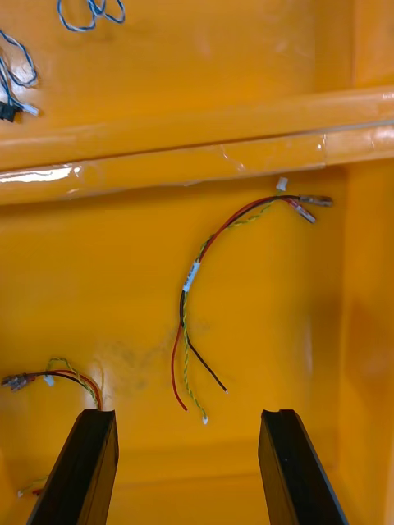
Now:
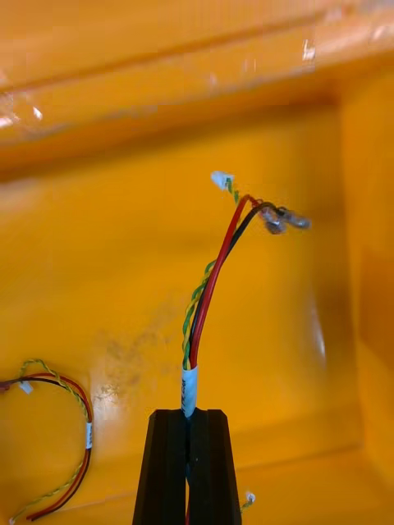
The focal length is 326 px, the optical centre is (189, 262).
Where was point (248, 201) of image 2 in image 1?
moved
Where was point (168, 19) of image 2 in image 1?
[213, 119]
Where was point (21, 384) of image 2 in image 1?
[46, 377]
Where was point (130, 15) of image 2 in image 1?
[183, 114]
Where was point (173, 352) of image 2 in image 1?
[179, 365]
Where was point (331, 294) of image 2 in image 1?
[323, 331]
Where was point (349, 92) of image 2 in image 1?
[357, 166]
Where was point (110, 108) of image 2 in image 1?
[158, 180]
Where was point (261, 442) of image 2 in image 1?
[246, 452]
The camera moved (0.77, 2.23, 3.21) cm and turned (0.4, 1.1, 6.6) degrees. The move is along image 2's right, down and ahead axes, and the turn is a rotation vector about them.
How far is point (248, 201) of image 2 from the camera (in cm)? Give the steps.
Same point in image 1: it moved, so can't triangulate
Depth ≈ 19.8 cm
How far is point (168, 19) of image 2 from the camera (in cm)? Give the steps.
Same point in image 1: (213, 119)
Lens distortion: too large to triangulate
Depth ≈ 11.4 cm
